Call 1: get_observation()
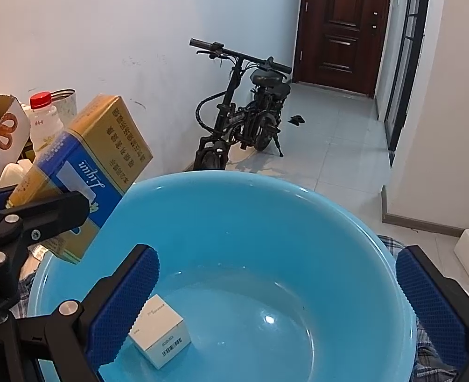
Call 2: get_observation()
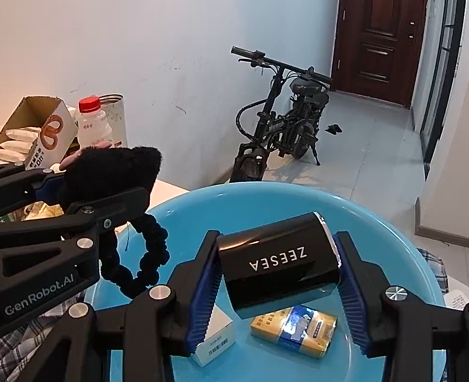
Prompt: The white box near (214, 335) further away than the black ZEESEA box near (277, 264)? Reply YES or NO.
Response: YES.

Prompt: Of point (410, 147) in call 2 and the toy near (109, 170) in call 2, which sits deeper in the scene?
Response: Point (410, 147) in call 2.

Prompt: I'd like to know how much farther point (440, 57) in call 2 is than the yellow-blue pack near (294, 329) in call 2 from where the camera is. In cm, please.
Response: 162.9 centimetres.

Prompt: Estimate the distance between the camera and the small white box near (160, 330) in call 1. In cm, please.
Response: 23.2 centimetres.

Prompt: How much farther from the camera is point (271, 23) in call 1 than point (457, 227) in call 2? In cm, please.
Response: 122.1 centimetres.

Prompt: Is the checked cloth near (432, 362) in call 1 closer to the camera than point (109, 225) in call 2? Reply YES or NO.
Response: NO.

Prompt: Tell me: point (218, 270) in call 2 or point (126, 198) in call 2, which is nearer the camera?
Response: Point (218, 270) in call 2.

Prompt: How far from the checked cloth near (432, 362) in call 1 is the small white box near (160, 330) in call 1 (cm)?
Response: 28.4 centimetres.

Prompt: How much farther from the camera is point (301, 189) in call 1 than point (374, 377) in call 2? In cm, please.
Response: 9.5 centimetres.

